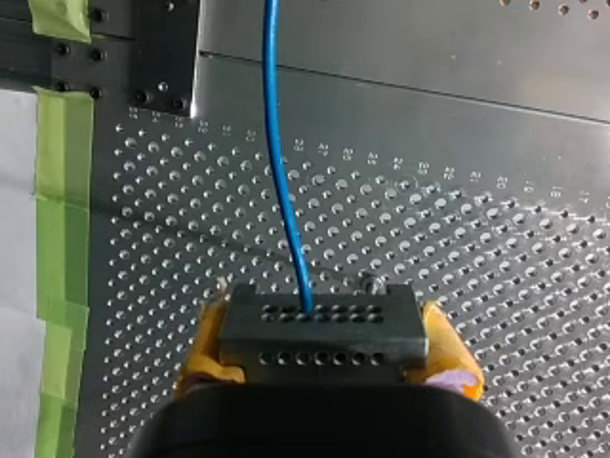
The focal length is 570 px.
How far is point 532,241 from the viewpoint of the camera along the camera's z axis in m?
0.446

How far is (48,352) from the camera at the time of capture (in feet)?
1.836

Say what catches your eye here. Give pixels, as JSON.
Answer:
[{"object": "blue cable", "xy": [279, 161]}]

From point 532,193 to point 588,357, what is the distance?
147 millimetres

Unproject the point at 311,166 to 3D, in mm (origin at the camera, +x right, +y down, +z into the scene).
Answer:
(5, -50, 462)

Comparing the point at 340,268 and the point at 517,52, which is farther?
the point at 340,268

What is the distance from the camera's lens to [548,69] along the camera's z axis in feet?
1.349

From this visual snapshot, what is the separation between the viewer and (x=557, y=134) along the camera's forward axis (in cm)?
42.1

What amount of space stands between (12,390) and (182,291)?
227 millimetres

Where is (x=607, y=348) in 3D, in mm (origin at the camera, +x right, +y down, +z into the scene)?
(244, 96, 459)

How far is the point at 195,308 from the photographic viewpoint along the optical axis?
51.6 centimetres

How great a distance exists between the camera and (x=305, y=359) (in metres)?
0.109

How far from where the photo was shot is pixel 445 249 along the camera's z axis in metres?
0.460

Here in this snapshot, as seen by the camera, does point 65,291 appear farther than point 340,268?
Yes

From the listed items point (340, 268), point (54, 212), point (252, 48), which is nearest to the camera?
point (252, 48)

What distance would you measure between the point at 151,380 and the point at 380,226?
0.267 m

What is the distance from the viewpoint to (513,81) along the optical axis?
0.417m

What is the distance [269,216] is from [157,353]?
0.581 ft
